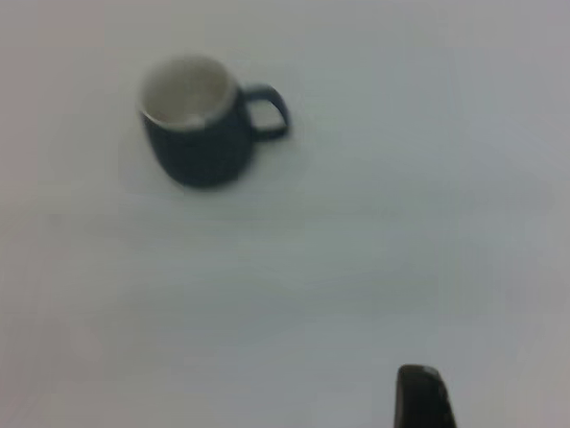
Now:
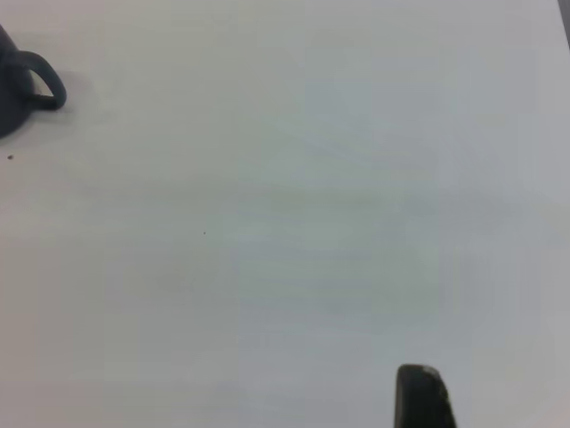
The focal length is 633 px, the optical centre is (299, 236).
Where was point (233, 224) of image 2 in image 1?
[276, 262]
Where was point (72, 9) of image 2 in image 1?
[100, 68]
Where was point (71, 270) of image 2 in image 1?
[127, 324]
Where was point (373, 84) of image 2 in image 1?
[399, 104]
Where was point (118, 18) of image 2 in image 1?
[144, 71]
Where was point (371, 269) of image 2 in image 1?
[418, 292]
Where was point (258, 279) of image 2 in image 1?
[307, 314]
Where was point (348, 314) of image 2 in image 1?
[400, 340]
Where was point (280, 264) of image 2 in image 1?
[327, 297]
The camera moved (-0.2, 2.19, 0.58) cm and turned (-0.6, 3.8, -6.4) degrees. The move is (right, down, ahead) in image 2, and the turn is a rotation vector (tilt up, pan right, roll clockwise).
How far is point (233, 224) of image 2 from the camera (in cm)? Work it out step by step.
Match in image 1: (276, 262)
Lens distortion: small
With the camera's turn undone = (276, 262) rotated by (0.6, -3.8, 6.4) degrees = (231, 250)
Shift in y = 250 − 224 = 26 px
Pixels from centre = 250 − 236 = 14 px
Depth = (focal length × move down − pixels from centre × move ahead) ÷ shift = (633 × 2.19 − 14 × 0.58) ÷ 26 = (1386.27 − 8.12) ÷ 26 = 1378.15 ÷ 26 = 53.0 cm
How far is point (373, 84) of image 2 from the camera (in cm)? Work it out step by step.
Match in image 1: (399, 104)
Lens distortion: small
With the camera's turn undone = (399, 104) rotated by (0.6, -3.8, 6.4) degrees = (371, 108)
Shift in y = 108 − 84 = 24 px
Pixels from centre = 108 − 236 = -128 px
Depth = (focal length × move down − pixels from centre × move ahead) ÷ shift = (633 × 2.19 − (-128) × 0.58) ÷ 24 = (1386.27 − (-74.24)) ÷ 24 = 1460.51 ÷ 24 = 60.9 cm
